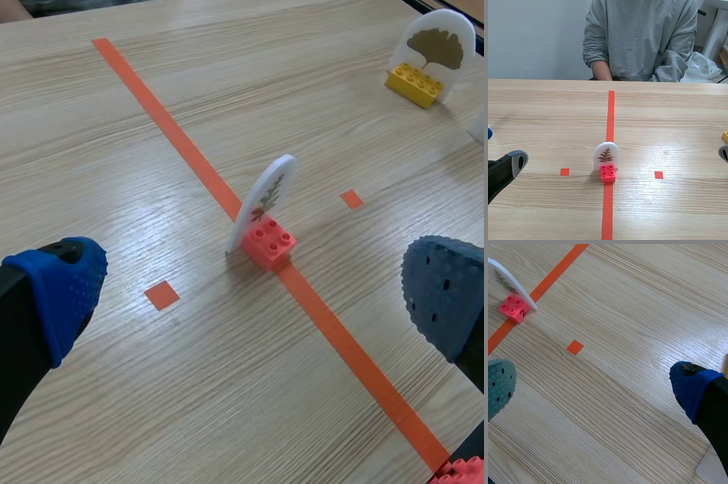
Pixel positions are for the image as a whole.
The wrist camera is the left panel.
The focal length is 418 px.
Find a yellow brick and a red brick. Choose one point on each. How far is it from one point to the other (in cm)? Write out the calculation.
Yellow brick: pixel (413, 83), depth ≈ 52.8 cm
Red brick: pixel (268, 242), depth ≈ 34.3 cm
Offset across the image ≈ 28.9 cm
Depth offset = 52.8 - 34.3 = 18.5 cm
Total distance = sqrt(offset across the image^2 + depth offset^2) = sqrt(28.9^2 + 18.5^2) = 34.3 cm
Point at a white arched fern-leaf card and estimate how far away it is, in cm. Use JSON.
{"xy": [265, 199], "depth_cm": 31.5}
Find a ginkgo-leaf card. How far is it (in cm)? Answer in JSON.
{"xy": [433, 42], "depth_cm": 51.3}
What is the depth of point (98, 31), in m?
0.499
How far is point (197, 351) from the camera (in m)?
0.301
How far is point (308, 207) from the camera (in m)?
0.399
